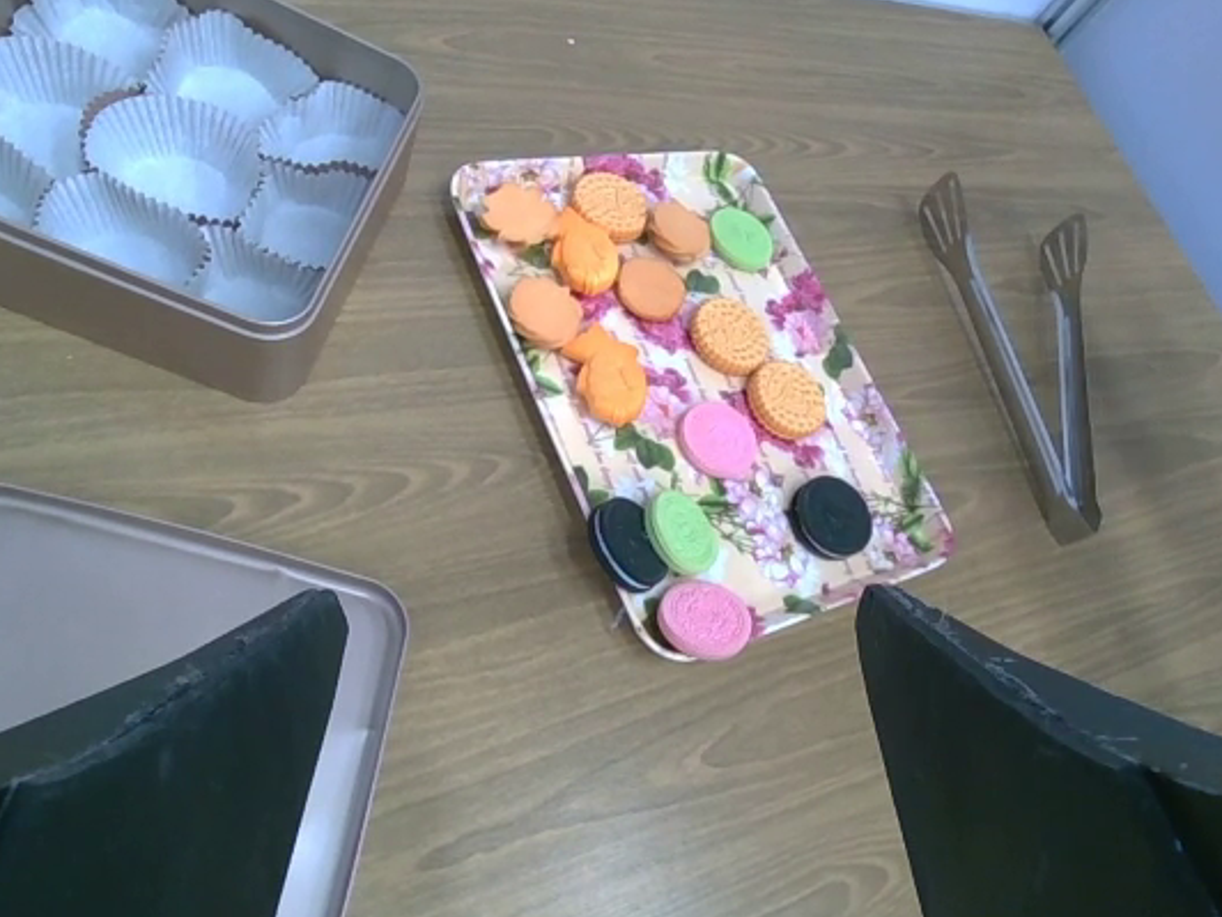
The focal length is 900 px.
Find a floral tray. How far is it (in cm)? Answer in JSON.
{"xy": [632, 460], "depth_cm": 46.6}
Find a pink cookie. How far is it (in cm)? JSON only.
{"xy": [704, 617], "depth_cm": 42.4}
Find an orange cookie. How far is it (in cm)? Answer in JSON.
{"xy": [786, 398], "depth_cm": 50.7}
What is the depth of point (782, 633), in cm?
46.2
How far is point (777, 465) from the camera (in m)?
0.501
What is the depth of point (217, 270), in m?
0.412
